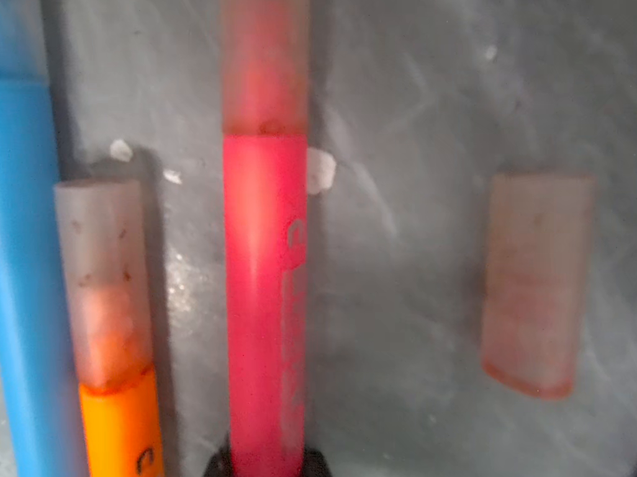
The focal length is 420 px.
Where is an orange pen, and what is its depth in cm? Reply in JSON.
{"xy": [101, 231], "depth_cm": 7.4}
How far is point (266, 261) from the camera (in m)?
0.07
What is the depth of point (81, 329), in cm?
7.8
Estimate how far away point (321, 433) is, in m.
0.09
